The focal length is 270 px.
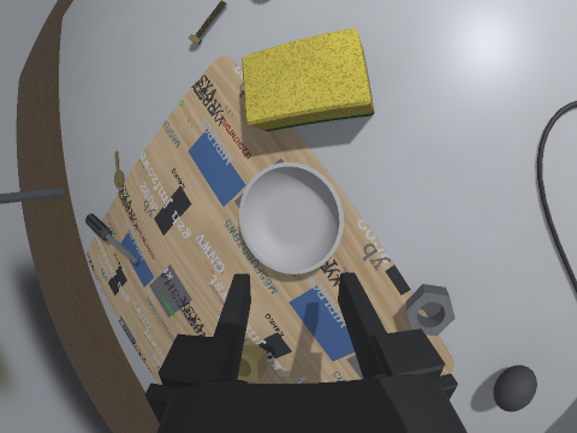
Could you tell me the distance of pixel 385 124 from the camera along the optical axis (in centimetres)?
17.6

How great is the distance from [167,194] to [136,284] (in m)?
0.14

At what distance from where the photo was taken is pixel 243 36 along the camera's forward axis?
0.21m

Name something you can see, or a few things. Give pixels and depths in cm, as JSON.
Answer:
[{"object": "screwdriver", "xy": [107, 235], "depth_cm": 29.8}, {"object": "ball", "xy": [515, 387], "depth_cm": 12.4}, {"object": "bolt", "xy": [207, 24], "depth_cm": 21.2}, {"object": "bowl", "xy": [291, 218], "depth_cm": 20.7}, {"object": "sponge", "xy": [307, 82], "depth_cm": 16.0}, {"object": "key", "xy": [119, 173], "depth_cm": 28.6}]

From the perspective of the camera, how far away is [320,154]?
19.7 cm

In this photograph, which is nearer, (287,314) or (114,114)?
(287,314)

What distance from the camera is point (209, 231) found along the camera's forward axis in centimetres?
24.3

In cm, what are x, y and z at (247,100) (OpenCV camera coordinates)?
(-2.9, -8.2, 17.8)

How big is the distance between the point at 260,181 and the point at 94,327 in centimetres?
282.4

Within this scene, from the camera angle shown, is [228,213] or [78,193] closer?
[228,213]

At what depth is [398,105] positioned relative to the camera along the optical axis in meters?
0.17

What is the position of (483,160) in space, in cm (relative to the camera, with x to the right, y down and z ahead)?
(13.6, -3.8, 15.2)

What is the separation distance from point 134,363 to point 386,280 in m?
0.41

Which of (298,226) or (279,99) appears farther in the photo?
(298,226)

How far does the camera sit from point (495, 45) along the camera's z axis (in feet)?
0.43

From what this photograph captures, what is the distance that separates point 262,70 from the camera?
0.559ft

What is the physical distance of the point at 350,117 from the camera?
0.590ft

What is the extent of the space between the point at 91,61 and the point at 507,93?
1.750 feet
